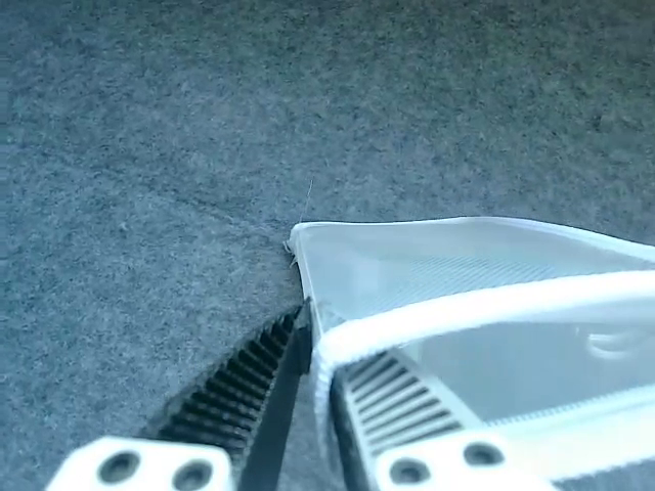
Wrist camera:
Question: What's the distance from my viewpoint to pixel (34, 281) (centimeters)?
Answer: Approximately 28.5 cm.

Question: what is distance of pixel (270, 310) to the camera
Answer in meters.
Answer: Approximately 0.286 m.

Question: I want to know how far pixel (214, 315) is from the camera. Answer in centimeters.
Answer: Approximately 28.4 cm.

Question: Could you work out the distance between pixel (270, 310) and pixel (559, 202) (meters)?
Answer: Approximately 0.208 m.

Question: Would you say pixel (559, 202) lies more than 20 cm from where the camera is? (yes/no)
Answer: Yes.

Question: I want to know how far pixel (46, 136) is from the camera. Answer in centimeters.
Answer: Approximately 31.6 cm.

